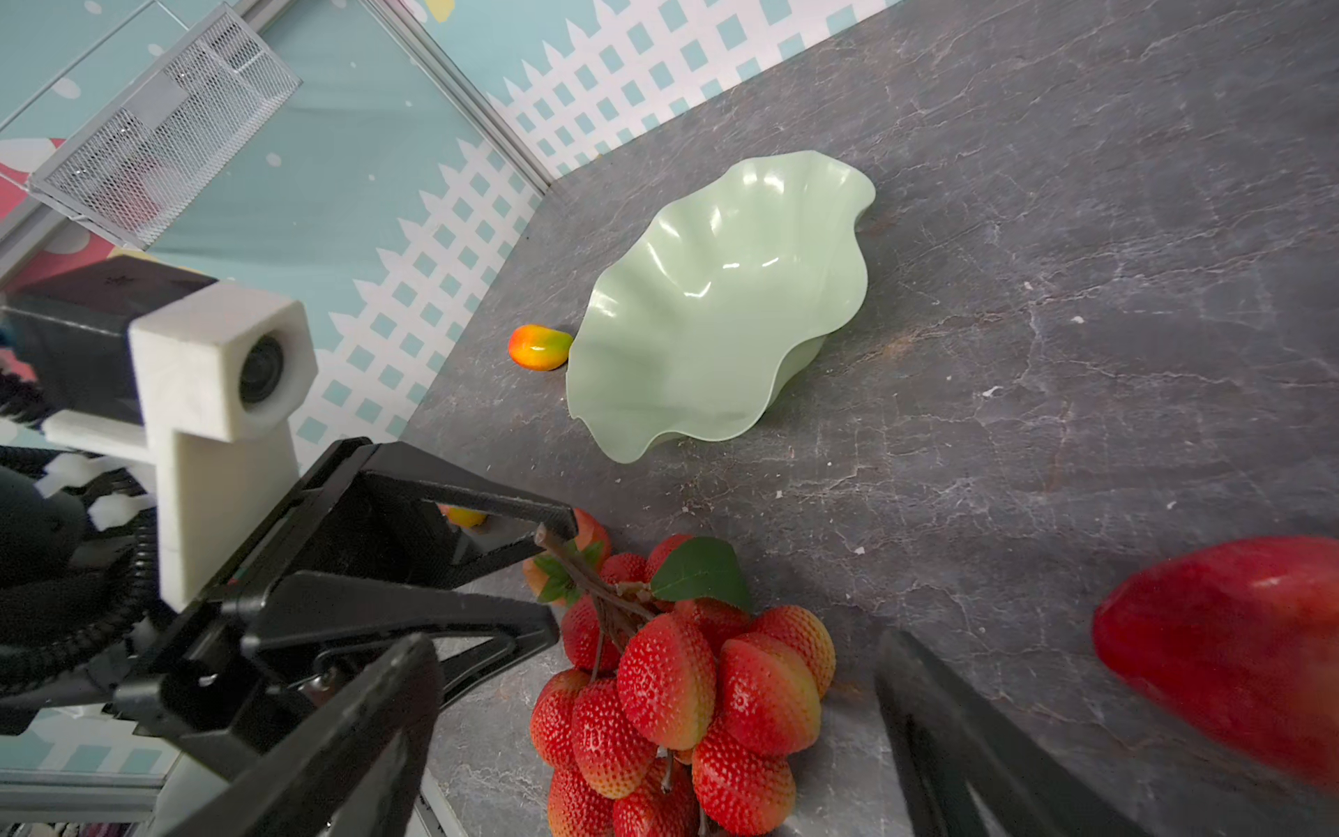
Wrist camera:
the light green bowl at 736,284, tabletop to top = 61 mm
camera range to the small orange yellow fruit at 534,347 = 476 mm
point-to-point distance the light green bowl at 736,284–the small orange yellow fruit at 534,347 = 217 mm
